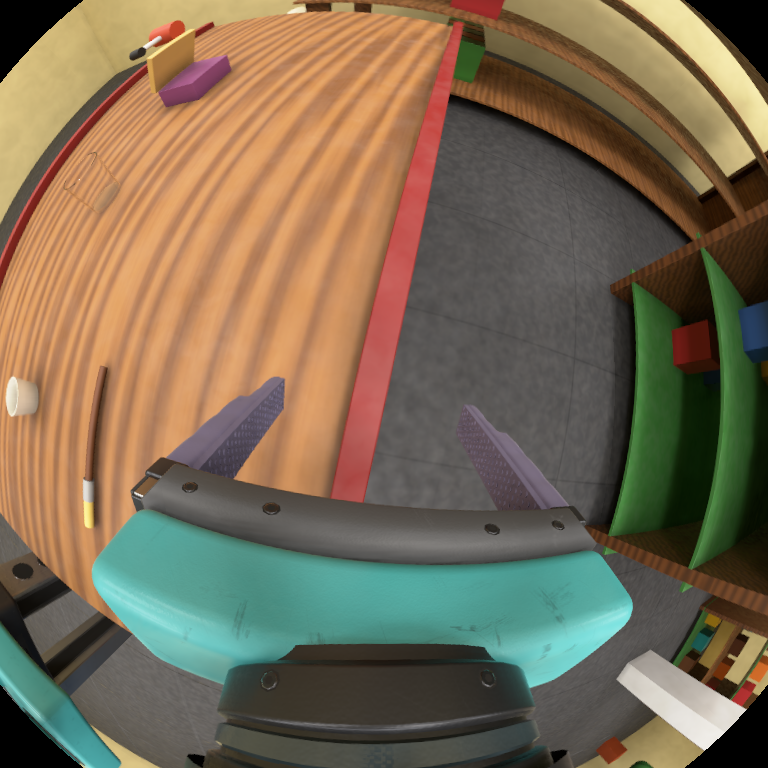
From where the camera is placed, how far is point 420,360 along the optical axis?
116.6cm

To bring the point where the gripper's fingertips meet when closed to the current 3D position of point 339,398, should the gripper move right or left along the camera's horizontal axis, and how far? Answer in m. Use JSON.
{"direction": "left", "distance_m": 0.035}

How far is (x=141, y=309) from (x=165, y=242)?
9.4 cm

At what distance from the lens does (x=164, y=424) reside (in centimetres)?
25.8

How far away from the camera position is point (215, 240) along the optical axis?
0.282m

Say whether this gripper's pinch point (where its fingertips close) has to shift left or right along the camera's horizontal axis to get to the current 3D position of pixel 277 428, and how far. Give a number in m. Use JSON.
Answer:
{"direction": "left", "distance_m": 0.096}

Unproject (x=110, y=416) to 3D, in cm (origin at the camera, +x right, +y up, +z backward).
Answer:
(-33.7, -4.0, -24.9)

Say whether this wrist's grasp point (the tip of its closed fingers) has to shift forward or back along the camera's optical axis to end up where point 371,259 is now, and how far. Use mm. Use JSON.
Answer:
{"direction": "forward", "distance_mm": 89}

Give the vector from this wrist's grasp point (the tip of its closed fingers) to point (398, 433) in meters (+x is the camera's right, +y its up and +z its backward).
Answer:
(0.064, -0.176, -0.922)

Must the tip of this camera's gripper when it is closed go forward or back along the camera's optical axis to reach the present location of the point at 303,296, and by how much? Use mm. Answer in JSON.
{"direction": "forward", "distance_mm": 78}

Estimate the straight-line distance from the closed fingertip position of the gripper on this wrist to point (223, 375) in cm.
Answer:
17.1

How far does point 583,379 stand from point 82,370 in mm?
1724

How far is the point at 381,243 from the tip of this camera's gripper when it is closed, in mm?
195

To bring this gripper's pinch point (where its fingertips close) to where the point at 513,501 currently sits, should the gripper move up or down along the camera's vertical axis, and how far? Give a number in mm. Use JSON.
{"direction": "down", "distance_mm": 37}

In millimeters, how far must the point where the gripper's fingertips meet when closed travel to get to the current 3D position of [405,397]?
944

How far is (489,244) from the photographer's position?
4.122ft

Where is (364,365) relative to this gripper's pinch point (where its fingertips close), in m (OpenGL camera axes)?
(-0.009, 0.033, -0.047)

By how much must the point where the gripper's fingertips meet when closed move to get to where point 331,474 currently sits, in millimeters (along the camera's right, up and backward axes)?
(-43, -71, -65)

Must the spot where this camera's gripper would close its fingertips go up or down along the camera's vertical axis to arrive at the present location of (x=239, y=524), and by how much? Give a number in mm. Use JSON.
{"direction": "down", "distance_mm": 16}

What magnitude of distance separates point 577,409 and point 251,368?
56.82 inches
